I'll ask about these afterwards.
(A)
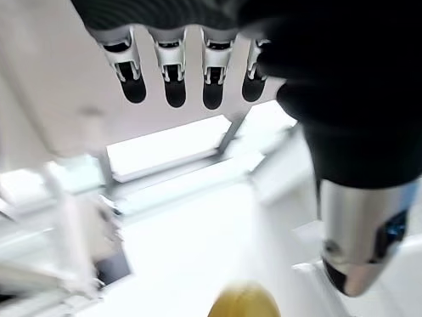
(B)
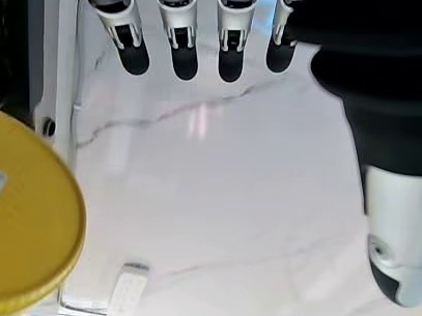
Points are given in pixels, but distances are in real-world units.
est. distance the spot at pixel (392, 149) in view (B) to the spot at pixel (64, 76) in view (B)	50.7 cm
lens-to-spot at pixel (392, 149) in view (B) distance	6.2 cm
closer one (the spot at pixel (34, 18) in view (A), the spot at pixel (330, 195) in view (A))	the spot at pixel (330, 195) in view (A)
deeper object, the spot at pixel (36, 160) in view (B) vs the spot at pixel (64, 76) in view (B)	the spot at pixel (64, 76) in view (B)
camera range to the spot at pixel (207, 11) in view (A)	6.6 cm
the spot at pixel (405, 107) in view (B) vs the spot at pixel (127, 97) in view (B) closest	the spot at pixel (405, 107) in view (B)
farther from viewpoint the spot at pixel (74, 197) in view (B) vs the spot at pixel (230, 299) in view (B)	the spot at pixel (230, 299) in view (B)
